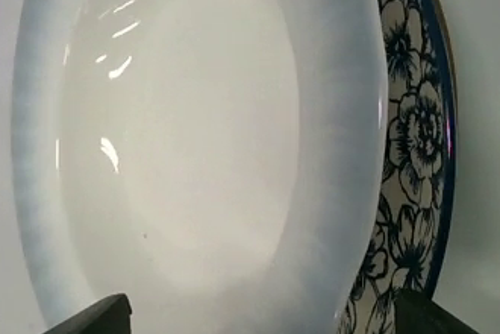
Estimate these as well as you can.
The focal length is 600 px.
Euclidean distance, fingertips → the pale plate at (190, 152) in metres?
0.105 m.
Tell me if the tool tip is pointed at the glazed blue floral white plate at (409, 134) with no more than 0.02 m of miss. Answer yes or no.
No.
How far past the fingertips, in the pointing direction, is the glazed blue floral white plate at (409, 134) in metres?
0.040 m.
